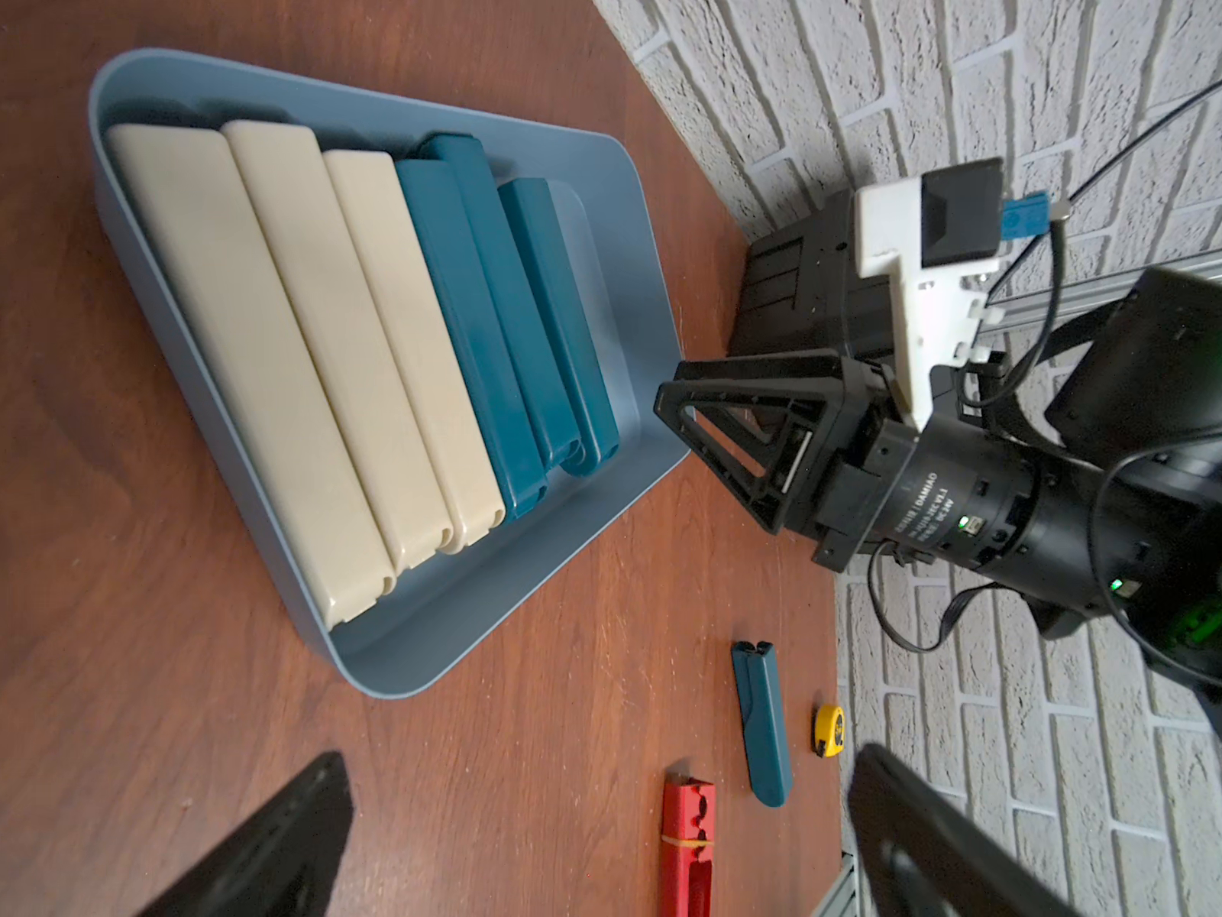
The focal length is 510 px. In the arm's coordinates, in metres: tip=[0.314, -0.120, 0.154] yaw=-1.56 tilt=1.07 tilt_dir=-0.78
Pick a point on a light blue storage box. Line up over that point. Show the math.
Light blue storage box: at (396, 647)
Where the gripper would land: (280, 676)
Offset right in the picture: about 0.032 m
Offset up in the picture: about 0.008 m
Picture right, in the arm's axes = (cos(yaw), sin(yaw)) = (cos(-1.56), sin(-1.56)) = (0.011, -1.000)
Picture up, in the arm's axes = (-sin(yaw), cos(yaw)) = (1.000, 0.011)
Move = offset right * picture right + offset up * picture up = 0.032 * (0.011, -1.000) + 0.008 * (1.000, 0.011) = (0.008, -0.032) m
New position = tip + move = (0.314, -0.120) + (0.008, -0.032) = (0.322, -0.152) m
Length of the move = sqrt(0.008^2 + (-0.032)^2) = 0.033 m
Lined up before moving (within 0.02 m)? 0.033 >= 0.02, so no
